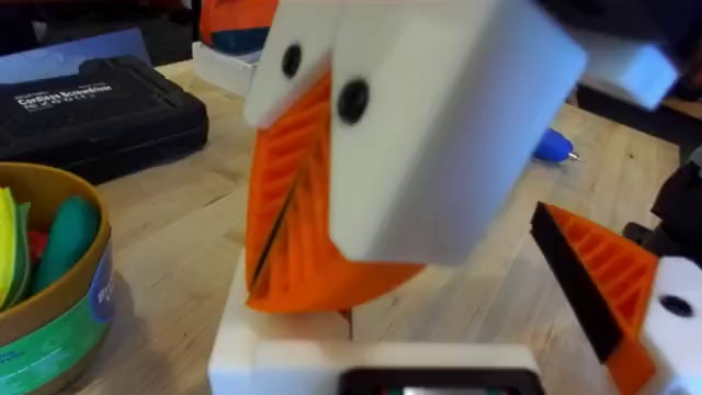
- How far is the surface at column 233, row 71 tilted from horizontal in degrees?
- about 89 deg
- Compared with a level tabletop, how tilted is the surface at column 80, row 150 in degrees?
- about 84 deg
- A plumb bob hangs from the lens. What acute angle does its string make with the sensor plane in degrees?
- about 37 deg
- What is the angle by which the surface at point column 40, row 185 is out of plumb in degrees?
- about 9 deg
